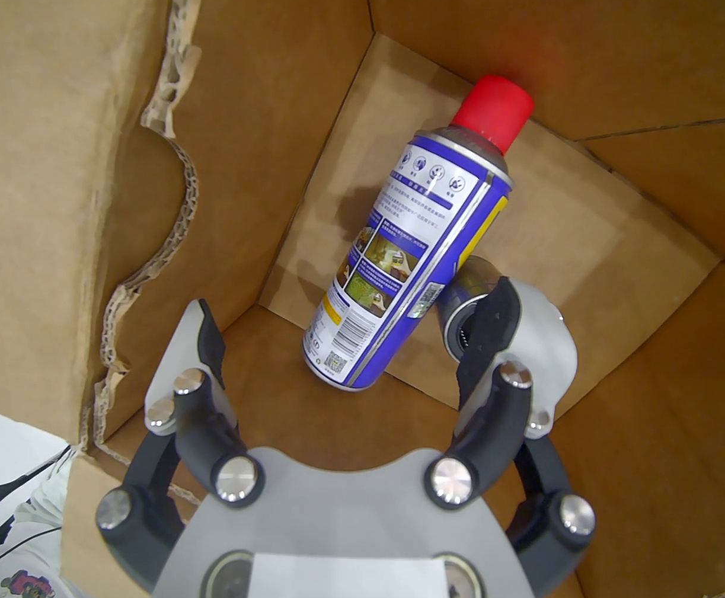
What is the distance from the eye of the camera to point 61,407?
97 millimetres

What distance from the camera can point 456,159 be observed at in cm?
12.6

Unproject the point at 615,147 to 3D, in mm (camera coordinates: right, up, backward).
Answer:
(139, 82, -143)

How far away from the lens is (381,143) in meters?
0.18

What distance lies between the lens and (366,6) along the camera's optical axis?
128mm

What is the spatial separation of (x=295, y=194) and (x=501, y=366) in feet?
0.54

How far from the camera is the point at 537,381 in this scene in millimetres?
77

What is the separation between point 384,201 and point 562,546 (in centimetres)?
14.6

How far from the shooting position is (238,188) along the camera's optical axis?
0.380 feet

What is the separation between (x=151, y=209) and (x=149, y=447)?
69mm

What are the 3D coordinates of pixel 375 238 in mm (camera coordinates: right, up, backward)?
(6, 33, -153)

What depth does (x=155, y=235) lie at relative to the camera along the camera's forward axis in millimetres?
89

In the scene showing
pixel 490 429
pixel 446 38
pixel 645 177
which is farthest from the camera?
pixel 645 177

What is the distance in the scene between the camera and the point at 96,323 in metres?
0.08

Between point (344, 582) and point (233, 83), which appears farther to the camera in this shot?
point (233, 83)

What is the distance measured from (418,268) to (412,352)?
116 mm

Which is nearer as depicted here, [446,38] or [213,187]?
[213,187]
